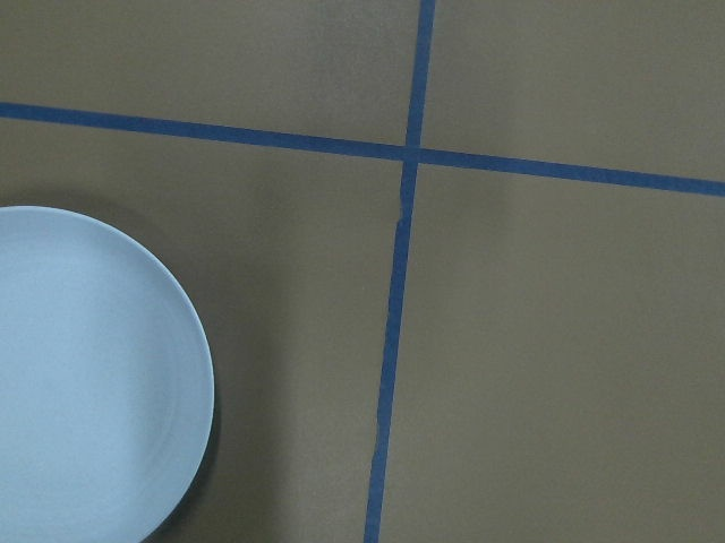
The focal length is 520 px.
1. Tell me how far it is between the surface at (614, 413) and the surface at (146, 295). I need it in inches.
13.0 inches
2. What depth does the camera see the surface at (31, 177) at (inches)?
13.5 inches
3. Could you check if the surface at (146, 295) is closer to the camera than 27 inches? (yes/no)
Yes
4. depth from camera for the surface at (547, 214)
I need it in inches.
14.3 inches
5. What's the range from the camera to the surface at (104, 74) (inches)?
13.5 inches
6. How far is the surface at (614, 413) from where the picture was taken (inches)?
14.5 inches
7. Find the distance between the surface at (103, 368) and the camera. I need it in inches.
13.5 inches
